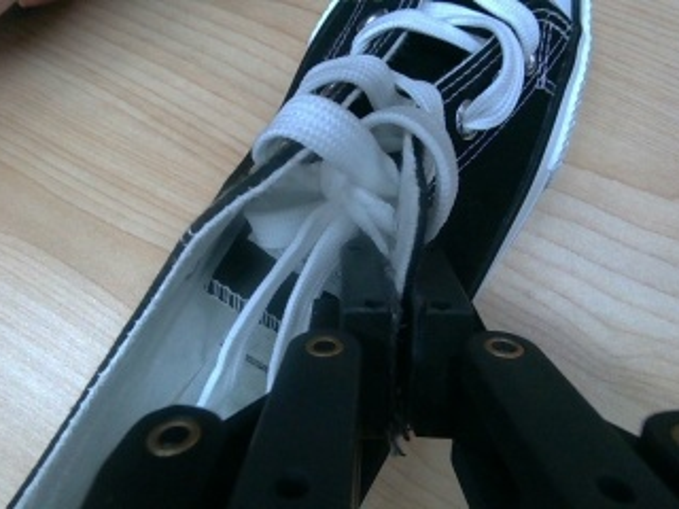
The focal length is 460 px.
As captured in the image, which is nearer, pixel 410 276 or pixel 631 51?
pixel 410 276

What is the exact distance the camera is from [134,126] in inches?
7.08

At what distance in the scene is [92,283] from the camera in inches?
6.44

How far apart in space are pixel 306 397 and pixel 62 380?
0.131 metres

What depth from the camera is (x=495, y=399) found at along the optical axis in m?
0.061

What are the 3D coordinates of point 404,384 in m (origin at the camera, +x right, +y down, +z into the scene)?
(0.012, 0.024, 0.084)

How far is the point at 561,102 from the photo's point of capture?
0.139 metres

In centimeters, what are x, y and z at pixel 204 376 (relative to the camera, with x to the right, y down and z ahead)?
(-3.7, 3.4, 12.8)

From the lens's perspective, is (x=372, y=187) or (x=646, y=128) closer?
(x=372, y=187)

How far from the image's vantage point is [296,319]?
0.113 metres

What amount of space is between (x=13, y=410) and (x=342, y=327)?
0.138 metres

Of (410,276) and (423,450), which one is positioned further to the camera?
(423,450)

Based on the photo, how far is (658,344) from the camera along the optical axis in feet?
0.497

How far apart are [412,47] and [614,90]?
10.2 cm

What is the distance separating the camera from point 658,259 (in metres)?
0.159

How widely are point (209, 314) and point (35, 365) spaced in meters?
0.080

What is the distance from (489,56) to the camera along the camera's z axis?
131mm
